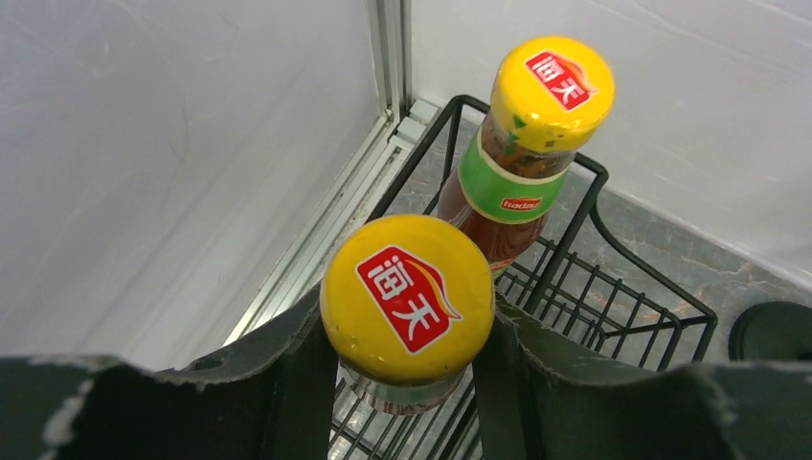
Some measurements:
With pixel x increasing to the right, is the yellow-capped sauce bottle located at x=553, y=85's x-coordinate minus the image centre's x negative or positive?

positive

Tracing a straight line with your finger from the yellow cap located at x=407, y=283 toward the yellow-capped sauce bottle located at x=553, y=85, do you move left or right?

right

